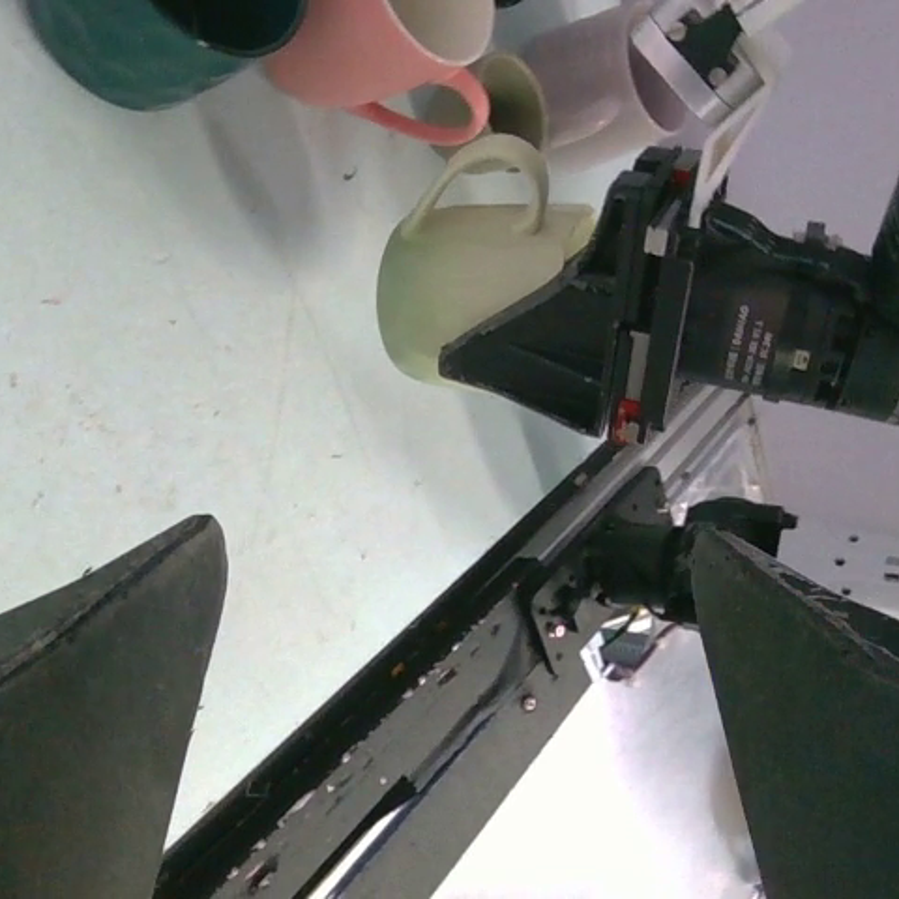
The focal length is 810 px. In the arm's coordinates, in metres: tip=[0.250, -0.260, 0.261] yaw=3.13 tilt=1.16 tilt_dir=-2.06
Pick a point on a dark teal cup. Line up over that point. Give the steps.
Dark teal cup: at (148, 51)
Going straight down, the gripper lands at: (1, 527)
Gap right in the image ≈ 0.026 m
Gap up in the image ≈ 0.184 m
Image right, in the arm's axes = (cos(yaw), sin(yaw)) = (cos(3.13), sin(3.13)) = (-1.000, 0.012)
Image up, in the arm's axes = (-sin(yaw), cos(yaw)) = (-0.012, -1.000)
Move = gap right · image right + gap up · image up = 0.026 · (-1.000, 0.012) + 0.184 · (-0.012, -1.000) = (-0.028, -0.184) m
Target = tip + move = (0.250, -0.260) + (-0.028, -0.184) = (0.222, -0.444) m
Length of the move = √((-0.028)² + (-0.184)²) = 0.186 m
Lined up before moving (within 0.02 m)? 0.186 ≥ 0.02, so no
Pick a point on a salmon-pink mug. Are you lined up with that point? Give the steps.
Salmon-pink mug: at (375, 47)
Going straight down, the gripper lands at: (1, 527)
Gap right in the image ≈ 0.120 m
Gap up in the image ≈ 0.217 m
Image right, in the arm's axes = (cos(yaw), sin(yaw)) = (cos(3.13), sin(3.13)) = (-1.000, 0.012)
Image up, in the arm's axes = (-sin(yaw), cos(yaw)) = (-0.012, -1.000)
Move = gap right · image right + gap up · image up = 0.120 · (-1.000, 0.012) + 0.217 · (-0.012, -1.000) = (-0.123, -0.216) m
Target = tip + move = (0.250, -0.260) + (-0.123, -0.216) = (0.127, -0.476) m
Length of the move = √((-0.123)² + (-0.216)²) = 0.249 m
Lined up (within 0.02 m)? 0.249 ≥ 0.02, so no
